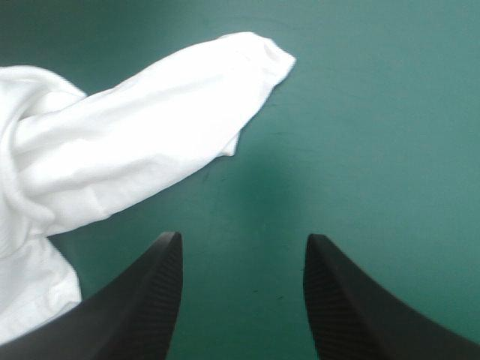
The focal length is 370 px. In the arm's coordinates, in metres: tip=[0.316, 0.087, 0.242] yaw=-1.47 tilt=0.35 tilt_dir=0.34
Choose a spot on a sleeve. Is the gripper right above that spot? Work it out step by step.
Sleeve: at (142, 149)
Going straight down, the gripper lands at: (258, 200)
Error right in the picture: about -0.088 m
Error up in the picture: about 0.037 m
Picture right, in the arm's axes = (cos(yaw), sin(yaw)) = (cos(-1.47), sin(-1.47)) = (0.101, -0.995)
Picture up, in the arm's axes = (-sin(yaw), cos(yaw)) = (0.995, 0.101)
Move = error right * picture right + error up * picture up = -0.088 * (0.101, -0.995) + 0.037 * (0.995, 0.101) = (0.028, 0.091) m
New position = tip + move = (0.316, 0.087) + (0.028, 0.091) = (0.344, 0.178) m
Length of the move = sqrt(0.028^2 + 0.091^2) = 0.095 m
Lined up (within 0.02 m)? 0.095 >= 0.02, so no
